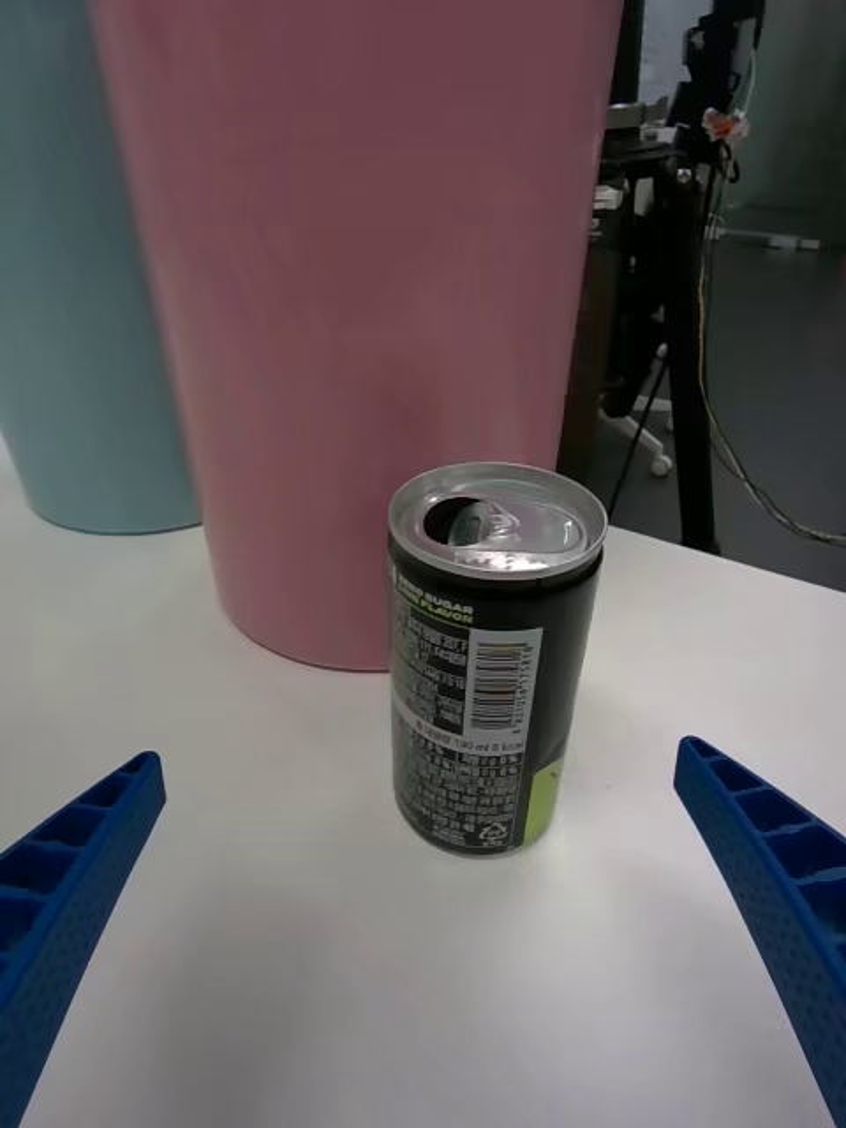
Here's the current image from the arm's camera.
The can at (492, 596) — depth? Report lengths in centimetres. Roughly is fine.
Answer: 15 centimetres
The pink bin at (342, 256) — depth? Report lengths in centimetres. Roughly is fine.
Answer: 18 centimetres
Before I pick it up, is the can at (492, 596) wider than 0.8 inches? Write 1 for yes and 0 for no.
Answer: 1
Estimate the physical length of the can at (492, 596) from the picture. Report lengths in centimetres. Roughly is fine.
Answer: 11 centimetres
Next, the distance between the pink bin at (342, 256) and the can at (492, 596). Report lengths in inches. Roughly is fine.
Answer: 4 inches
